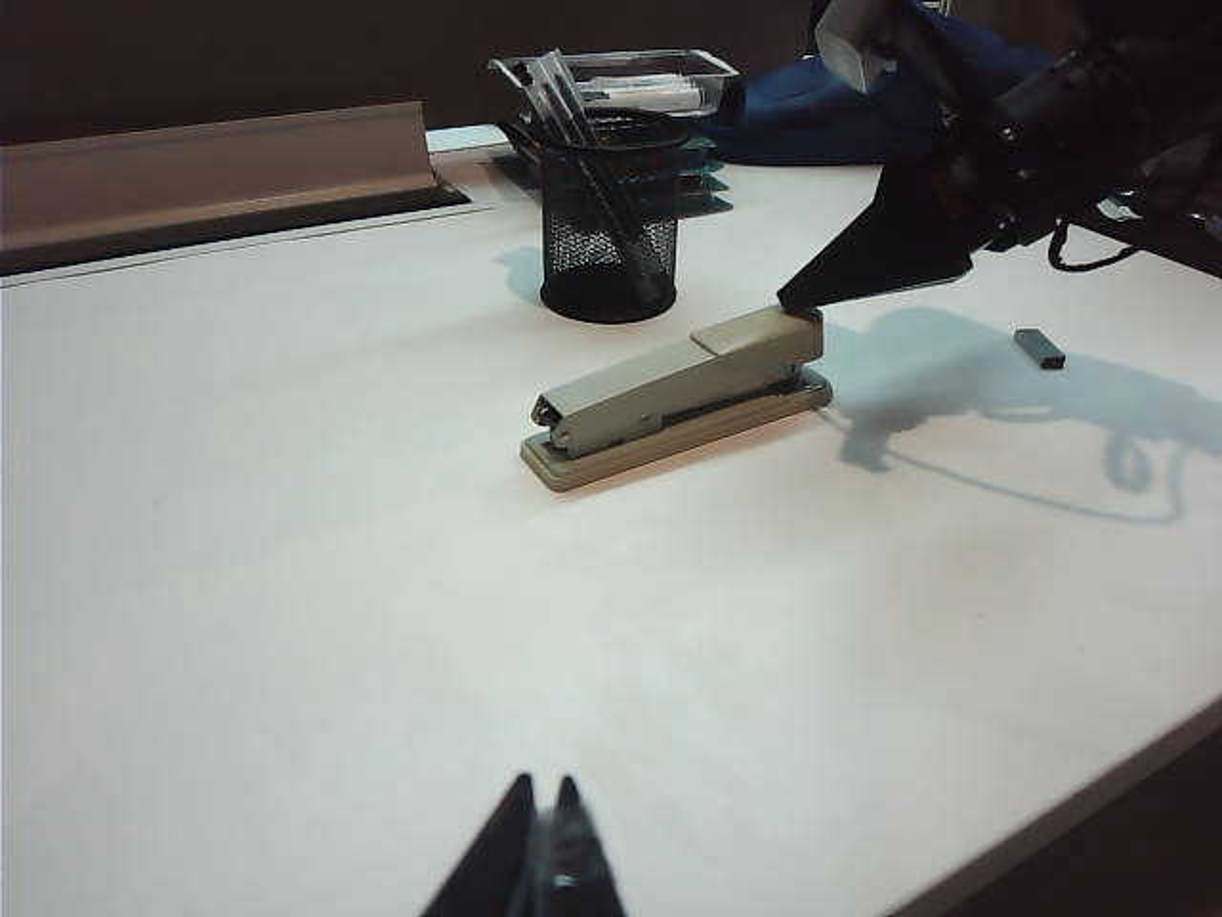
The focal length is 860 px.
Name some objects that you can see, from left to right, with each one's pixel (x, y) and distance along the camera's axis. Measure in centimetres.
black mesh pen holder: [610, 207], 47.4 cm
clear plastic tray: [682, 83], 67.6 cm
beige stapler: [745, 371], 40.1 cm
small dark gray block: [1033, 342], 47.6 cm

